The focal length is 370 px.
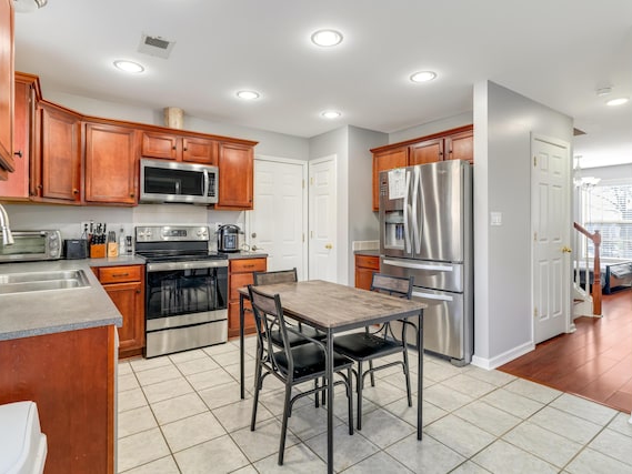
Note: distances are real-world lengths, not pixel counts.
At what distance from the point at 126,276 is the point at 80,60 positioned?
1752mm

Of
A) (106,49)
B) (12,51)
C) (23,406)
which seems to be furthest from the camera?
(106,49)

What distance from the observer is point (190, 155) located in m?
3.85

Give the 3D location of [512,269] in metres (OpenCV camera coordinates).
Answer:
(1.80, 0.29, 3.35)

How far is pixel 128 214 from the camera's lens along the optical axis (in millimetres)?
3820

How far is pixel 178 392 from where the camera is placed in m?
2.70

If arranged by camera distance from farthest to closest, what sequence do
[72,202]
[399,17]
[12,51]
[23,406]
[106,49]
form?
1. [72,202]
2. [106,49]
3. [399,17]
4. [12,51]
5. [23,406]

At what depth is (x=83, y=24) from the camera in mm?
2287

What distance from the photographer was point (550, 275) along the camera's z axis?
382 centimetres

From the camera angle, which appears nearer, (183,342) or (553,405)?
(553,405)

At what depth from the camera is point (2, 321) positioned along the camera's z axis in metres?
1.32

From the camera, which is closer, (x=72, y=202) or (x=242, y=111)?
(x=72, y=202)

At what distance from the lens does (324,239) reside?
4777 mm

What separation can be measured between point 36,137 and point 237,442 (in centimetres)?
270

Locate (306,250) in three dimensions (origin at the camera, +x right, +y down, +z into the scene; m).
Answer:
(-0.13, 0.18, 5.02)

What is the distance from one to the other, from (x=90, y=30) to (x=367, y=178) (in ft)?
10.3

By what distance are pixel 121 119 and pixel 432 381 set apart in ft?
12.5

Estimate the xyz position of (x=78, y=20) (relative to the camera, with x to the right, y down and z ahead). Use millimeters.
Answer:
(-1442, -1316, 2236)

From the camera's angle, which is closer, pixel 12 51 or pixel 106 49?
pixel 12 51

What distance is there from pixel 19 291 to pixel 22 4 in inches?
61.0

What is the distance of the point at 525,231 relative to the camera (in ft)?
11.4

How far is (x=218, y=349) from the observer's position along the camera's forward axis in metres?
3.64

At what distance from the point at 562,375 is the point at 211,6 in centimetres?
369
